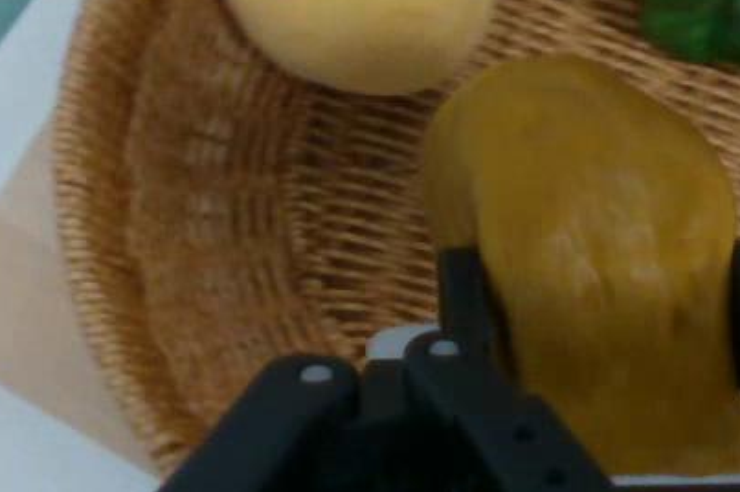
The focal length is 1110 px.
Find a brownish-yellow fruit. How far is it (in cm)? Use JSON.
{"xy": [601, 245], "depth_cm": 17.8}
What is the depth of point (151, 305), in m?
0.299
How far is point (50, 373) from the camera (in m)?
0.342
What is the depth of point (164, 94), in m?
0.318
